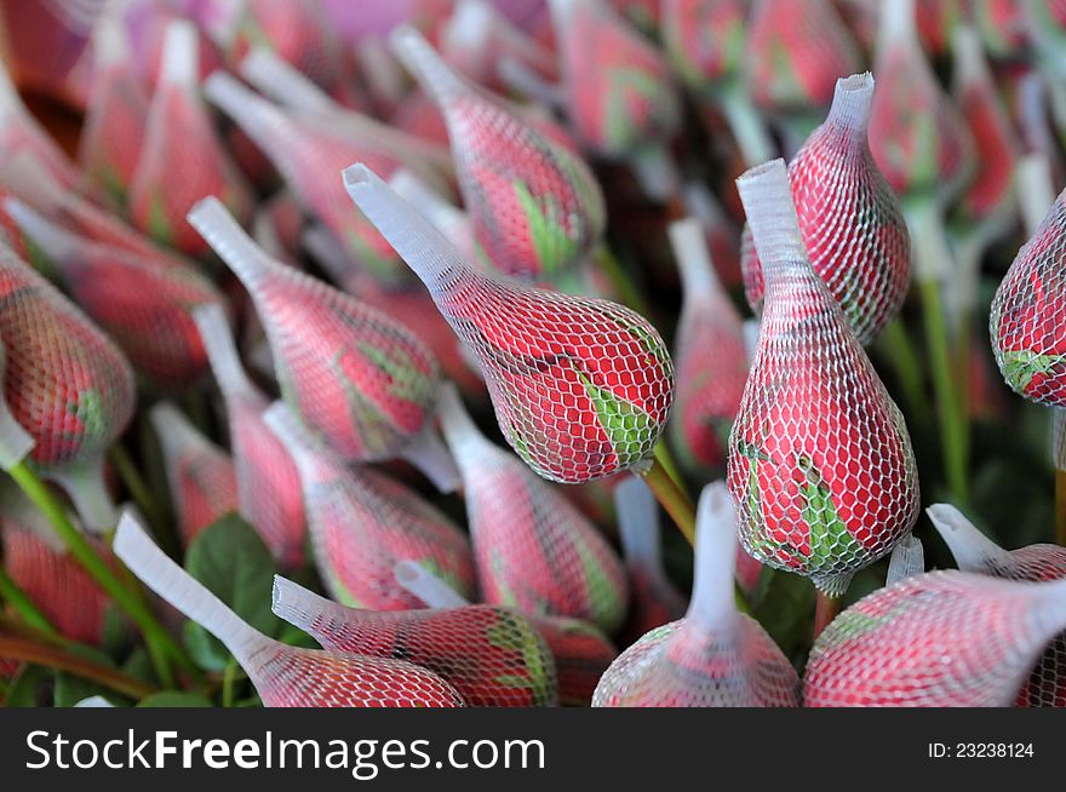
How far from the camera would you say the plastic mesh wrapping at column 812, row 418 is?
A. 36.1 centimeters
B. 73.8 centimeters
A. 36.1 centimeters
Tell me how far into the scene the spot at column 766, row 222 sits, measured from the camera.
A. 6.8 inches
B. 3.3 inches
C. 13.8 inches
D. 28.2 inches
C. 13.8 inches
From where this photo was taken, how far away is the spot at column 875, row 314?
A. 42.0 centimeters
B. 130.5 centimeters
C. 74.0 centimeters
A. 42.0 centimeters
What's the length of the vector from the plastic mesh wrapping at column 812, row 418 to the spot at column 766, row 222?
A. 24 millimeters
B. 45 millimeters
B. 45 millimeters
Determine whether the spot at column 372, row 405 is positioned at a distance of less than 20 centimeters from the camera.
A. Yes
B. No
B. No
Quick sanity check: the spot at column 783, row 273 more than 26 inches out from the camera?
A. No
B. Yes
A. No
